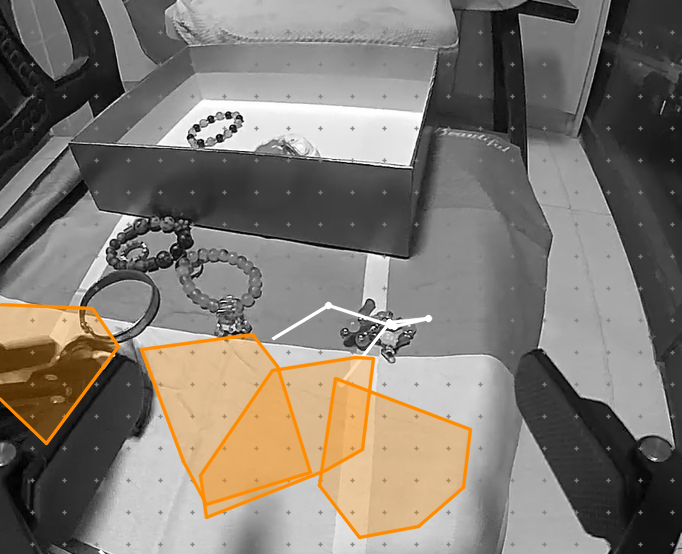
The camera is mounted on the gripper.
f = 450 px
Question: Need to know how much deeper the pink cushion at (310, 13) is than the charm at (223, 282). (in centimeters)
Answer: around 16.1 cm

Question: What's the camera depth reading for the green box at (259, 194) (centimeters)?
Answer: around 28.4 cm

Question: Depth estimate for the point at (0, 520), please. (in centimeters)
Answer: around 4.7 cm

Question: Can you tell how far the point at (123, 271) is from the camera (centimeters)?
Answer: around 29.4 cm

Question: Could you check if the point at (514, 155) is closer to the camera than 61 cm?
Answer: yes

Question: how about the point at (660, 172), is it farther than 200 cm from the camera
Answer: no

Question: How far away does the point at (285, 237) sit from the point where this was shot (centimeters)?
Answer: around 30.9 cm

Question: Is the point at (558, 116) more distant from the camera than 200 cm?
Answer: no

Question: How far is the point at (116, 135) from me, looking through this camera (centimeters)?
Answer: around 35.1 cm

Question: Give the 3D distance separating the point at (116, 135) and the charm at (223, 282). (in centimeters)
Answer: around 18.8 cm

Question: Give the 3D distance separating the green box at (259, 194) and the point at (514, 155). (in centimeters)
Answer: around 25.4 cm

